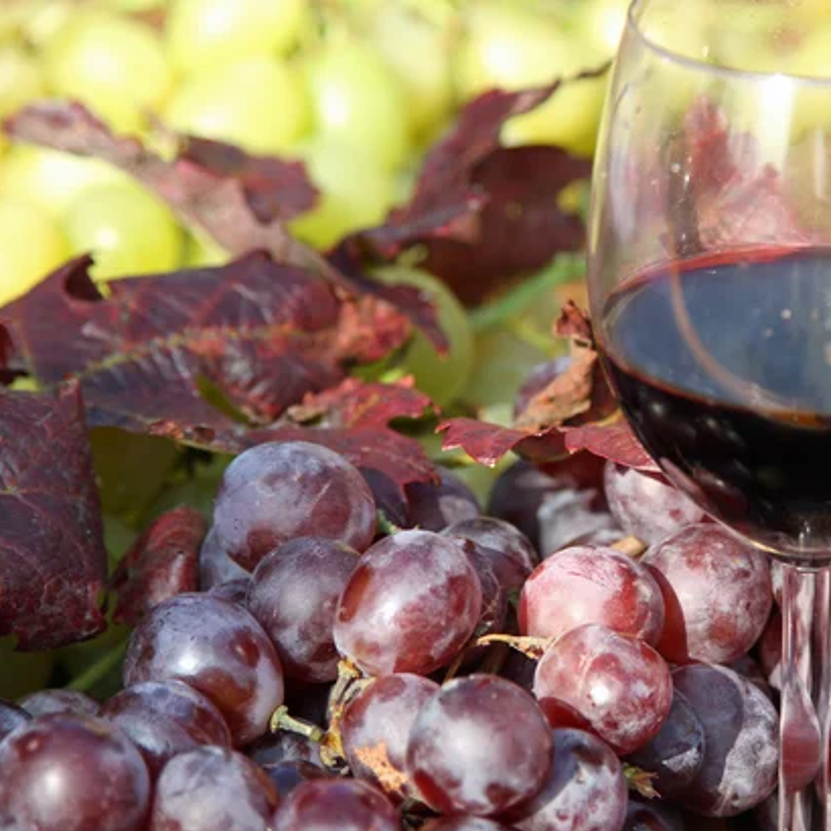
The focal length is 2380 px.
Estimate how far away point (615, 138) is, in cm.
30.0
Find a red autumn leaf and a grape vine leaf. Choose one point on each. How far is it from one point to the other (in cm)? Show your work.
Red autumn leaf: pixel (221, 203), depth ≈ 42.3 cm
Grape vine leaf: pixel (481, 203), depth ≈ 43.5 cm
Gap in the image plane ≈ 4.6 cm
Depth gap = 43.5 - 42.3 = 1.2 cm
Total distance = sqrt(gap in the image plane^2 + depth gap^2) = sqrt(4.6^2 + 1.2^2) = 4.8 cm
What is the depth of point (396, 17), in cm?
48.4
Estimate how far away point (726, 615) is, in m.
0.323
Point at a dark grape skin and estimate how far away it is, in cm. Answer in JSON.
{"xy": [69, 793], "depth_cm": 28.2}
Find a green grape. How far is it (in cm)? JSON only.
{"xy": [244, 106], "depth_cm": 44.5}
